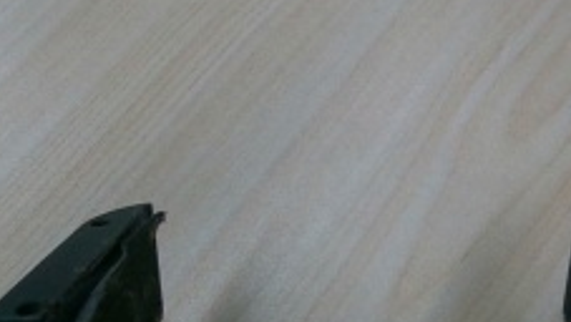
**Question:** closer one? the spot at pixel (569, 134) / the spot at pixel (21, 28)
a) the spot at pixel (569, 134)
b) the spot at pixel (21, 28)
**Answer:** a)

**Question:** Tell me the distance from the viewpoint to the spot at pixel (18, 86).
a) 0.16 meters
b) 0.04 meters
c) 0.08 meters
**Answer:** a)

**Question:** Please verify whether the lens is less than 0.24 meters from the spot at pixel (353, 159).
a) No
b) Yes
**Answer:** b)

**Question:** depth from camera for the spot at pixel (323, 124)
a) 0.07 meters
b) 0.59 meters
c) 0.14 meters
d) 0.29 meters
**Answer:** c)

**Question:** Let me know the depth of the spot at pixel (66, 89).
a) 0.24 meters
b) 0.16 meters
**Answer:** b)

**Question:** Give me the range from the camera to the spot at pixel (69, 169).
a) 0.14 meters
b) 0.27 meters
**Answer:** a)

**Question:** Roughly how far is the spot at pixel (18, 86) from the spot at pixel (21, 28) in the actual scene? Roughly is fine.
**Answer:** 0.02 meters.

